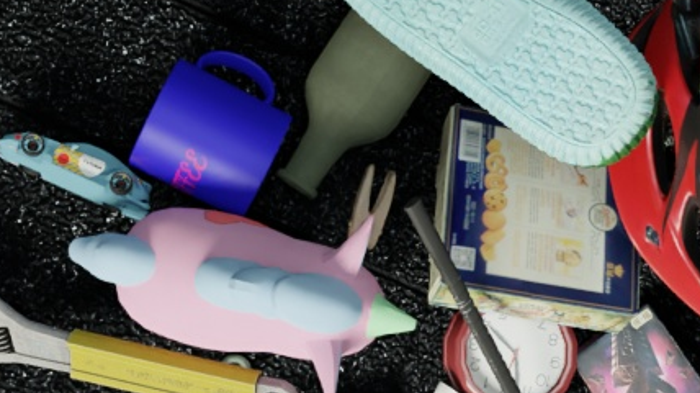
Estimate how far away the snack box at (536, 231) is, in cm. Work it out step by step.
Endpoints: (484, 111), (485, 309)
Actual size ≈ 14.0 cm
Size in the image = √((485 - 484)² + (309 - 111)²) = 198 px
Focal length ≈ 1500 px
Depth = focal length × actual size / size in the image = 1500 × 14.0 / 198 = 106.1 cm
